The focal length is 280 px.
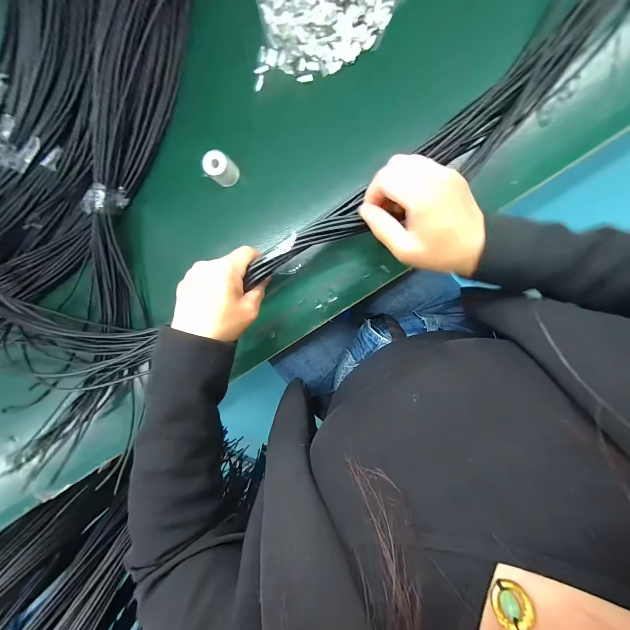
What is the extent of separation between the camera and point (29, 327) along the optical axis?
39.2 centimetres

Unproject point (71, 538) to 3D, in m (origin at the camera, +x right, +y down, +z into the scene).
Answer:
(-0.385, 0.354, 0.445)

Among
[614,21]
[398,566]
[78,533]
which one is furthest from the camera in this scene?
[78,533]

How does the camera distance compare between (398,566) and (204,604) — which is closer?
(398,566)

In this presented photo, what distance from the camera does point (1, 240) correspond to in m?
0.365

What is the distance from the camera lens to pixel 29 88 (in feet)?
1.145

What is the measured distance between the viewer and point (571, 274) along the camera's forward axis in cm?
22.5

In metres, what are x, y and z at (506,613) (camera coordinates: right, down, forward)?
(0.082, 0.128, 0.121)

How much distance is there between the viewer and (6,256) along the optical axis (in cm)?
37.2

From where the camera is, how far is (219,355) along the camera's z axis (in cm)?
25.5

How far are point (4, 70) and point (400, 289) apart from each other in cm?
61.3

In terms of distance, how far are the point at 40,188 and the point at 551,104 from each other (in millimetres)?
624

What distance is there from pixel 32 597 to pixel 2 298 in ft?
1.366

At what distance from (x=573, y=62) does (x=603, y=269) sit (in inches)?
10.39

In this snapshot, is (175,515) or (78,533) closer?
(175,515)

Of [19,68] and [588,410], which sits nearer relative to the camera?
[588,410]

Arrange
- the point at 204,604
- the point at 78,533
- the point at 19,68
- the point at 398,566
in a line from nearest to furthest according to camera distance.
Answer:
the point at 398,566, the point at 204,604, the point at 19,68, the point at 78,533

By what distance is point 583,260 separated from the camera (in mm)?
219

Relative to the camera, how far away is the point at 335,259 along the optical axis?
368 millimetres

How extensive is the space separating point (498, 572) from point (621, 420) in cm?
9.5

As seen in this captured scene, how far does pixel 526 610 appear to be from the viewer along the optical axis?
4.63 inches

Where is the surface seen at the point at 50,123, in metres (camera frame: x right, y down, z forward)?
(-0.322, -0.233, 0.342)

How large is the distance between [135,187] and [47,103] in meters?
0.128
